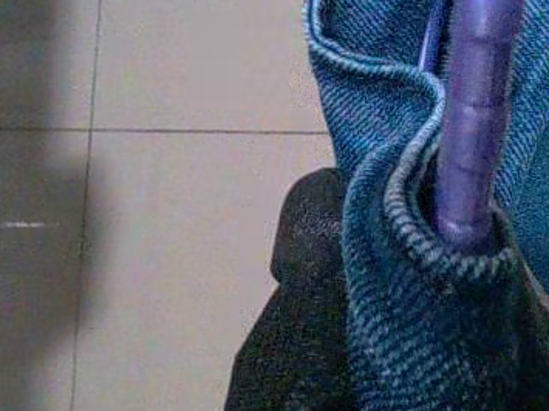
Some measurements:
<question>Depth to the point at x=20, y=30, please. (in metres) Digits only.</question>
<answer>1.050</answer>
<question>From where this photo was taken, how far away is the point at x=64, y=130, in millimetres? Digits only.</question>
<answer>1009</answer>
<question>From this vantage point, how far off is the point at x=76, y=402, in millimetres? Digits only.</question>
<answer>992</answer>
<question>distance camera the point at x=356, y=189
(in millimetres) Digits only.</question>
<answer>66</answer>
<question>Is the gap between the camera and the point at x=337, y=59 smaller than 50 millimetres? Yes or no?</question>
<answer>No.</answer>
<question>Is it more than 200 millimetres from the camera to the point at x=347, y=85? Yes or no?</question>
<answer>No.</answer>
